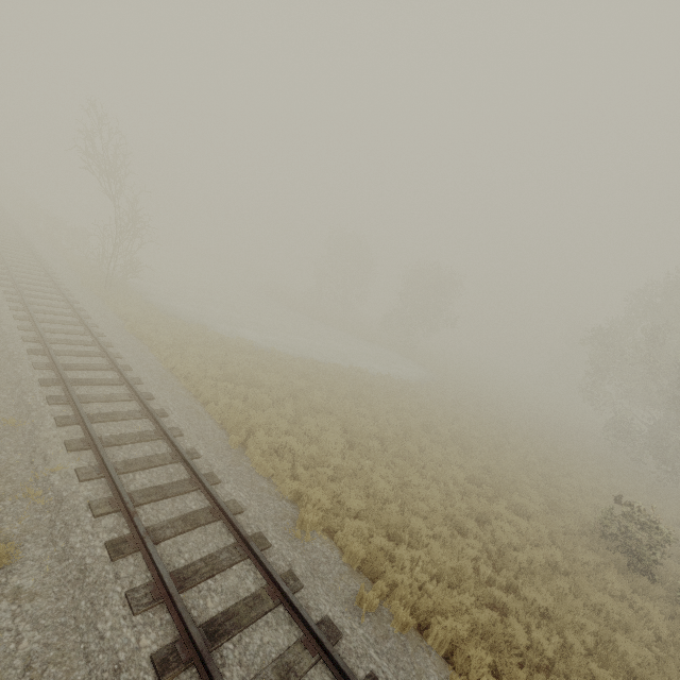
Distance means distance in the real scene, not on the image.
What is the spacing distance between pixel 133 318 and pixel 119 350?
5827mm

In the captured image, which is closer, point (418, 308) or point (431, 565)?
point (431, 565)

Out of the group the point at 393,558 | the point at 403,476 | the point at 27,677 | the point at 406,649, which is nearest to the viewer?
the point at 27,677

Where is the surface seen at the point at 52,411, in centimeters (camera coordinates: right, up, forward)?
(-688, -172, 814)

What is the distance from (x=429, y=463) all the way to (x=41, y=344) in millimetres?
14527

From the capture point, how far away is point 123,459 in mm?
7523

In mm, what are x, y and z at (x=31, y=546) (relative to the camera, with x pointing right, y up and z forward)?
(-4816, -3224, 5305)

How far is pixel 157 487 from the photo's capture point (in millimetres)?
7062

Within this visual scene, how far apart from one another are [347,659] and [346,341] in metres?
31.0

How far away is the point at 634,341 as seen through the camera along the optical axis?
2309 centimetres

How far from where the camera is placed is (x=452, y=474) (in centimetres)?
1355

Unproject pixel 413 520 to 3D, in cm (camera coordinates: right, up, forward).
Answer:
(205, -500, 945)

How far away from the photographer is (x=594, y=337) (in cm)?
2803

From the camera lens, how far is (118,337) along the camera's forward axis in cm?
1402

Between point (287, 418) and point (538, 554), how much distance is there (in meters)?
9.02

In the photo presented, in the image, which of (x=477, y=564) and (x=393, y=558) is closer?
(x=393, y=558)

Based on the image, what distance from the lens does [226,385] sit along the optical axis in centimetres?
1405

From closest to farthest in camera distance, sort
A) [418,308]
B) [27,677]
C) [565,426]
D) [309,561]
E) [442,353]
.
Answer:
[27,677] → [309,561] → [565,426] → [418,308] → [442,353]

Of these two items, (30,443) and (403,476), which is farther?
(403,476)

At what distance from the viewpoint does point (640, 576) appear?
1152 cm

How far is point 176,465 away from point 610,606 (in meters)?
11.7
